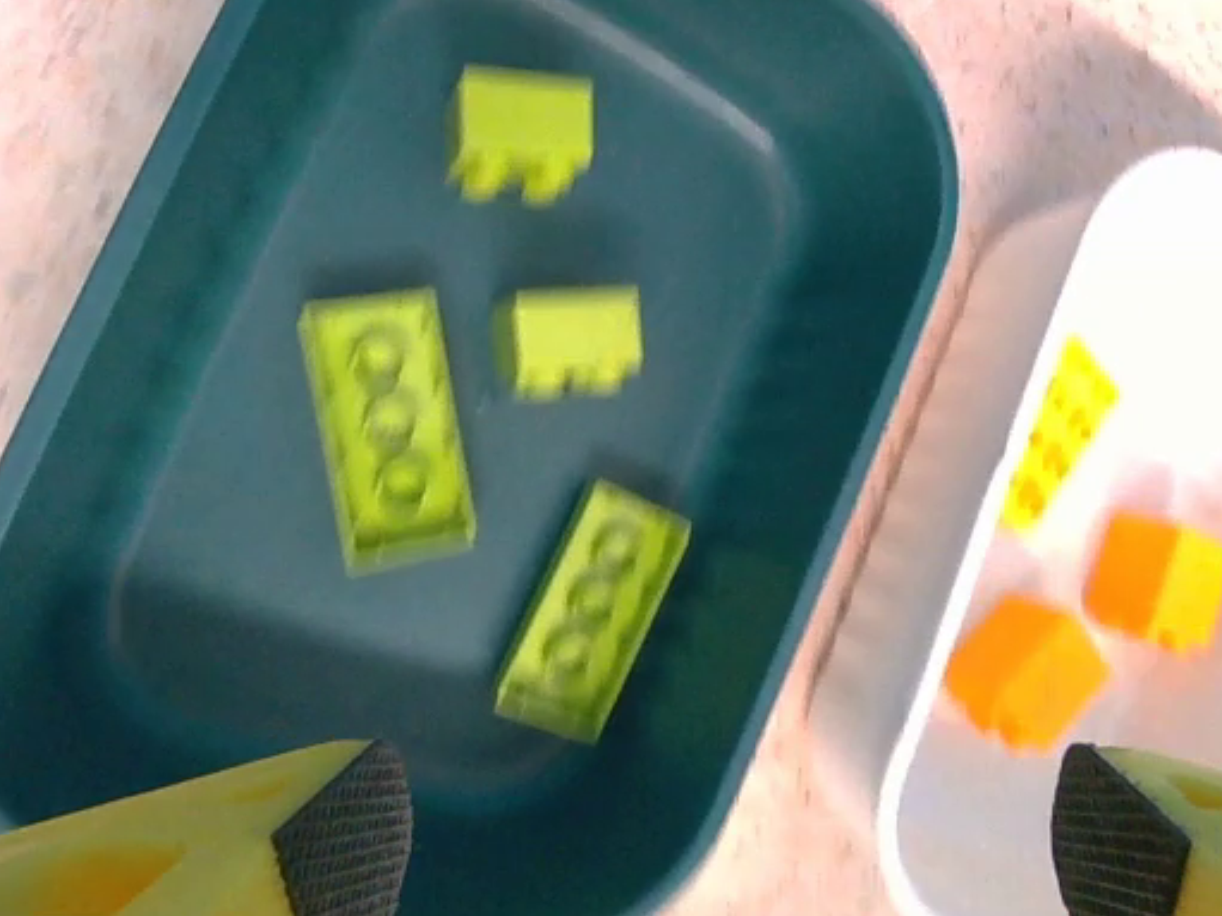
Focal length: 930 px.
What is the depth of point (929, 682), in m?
0.244
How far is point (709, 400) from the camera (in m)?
0.281
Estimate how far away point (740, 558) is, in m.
0.256
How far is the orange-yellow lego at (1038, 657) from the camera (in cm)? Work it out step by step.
True size ≈ 4.8 cm
Edges: (978, 724), (1075, 618)
Apparent size = √((1075 − 978)² + (724 − 618)²) = 144 px
Depth = focal length × true size / apparent size = 930 × 4.8 / 144 = 31.0 cm
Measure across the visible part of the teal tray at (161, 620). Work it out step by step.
True size ≈ 16.7 cm
Edges: (102, 256), (831, 558)
Apparent size = √((831 − 102)² + (558 − 256)²) = 789 px
